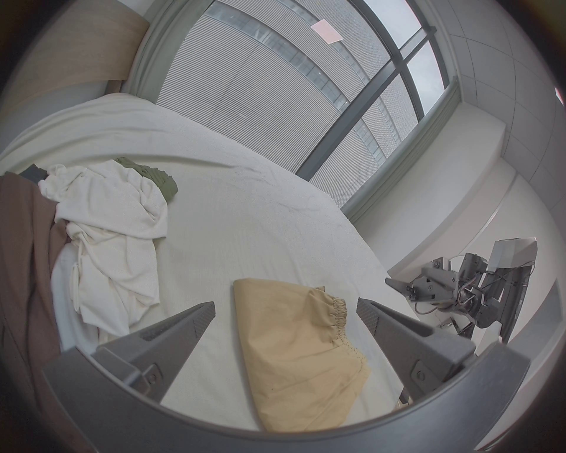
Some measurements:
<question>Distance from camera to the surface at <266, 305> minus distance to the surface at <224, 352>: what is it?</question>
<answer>2.5 inches</answer>
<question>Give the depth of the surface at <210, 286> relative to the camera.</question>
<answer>8.6 inches</answer>
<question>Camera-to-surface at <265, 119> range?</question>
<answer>40.7 inches</answer>
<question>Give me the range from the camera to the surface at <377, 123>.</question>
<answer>45.4 inches</answer>
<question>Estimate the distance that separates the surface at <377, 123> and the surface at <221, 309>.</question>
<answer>70.6 inches</answer>
